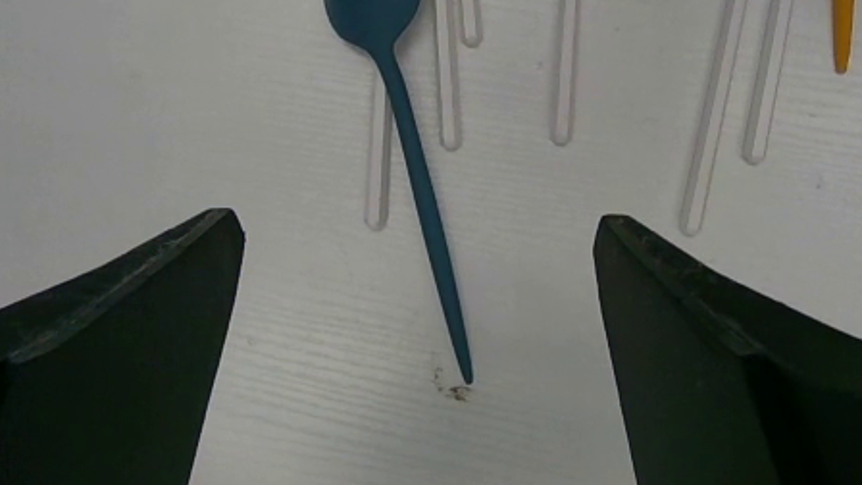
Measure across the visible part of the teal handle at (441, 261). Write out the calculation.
Actual span ≈ 12.9 cm
Opposite edges: (387, 53), (472, 381)
Span in pixels = √((472 - 387)² + (381 - 53)²) = 339 px
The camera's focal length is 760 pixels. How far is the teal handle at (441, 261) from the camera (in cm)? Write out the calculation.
Depth = focal length × actual span / span in pixels = 760 × 12.9 / 339 = 28.9 cm
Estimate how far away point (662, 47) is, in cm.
27.8
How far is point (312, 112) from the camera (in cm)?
28.9
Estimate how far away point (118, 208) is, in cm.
29.6
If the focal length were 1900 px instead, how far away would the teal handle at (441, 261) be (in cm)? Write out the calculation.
Depth = focal length × actual span / span in pixels = 1900 × 12.9 / 339 = 72.3 cm
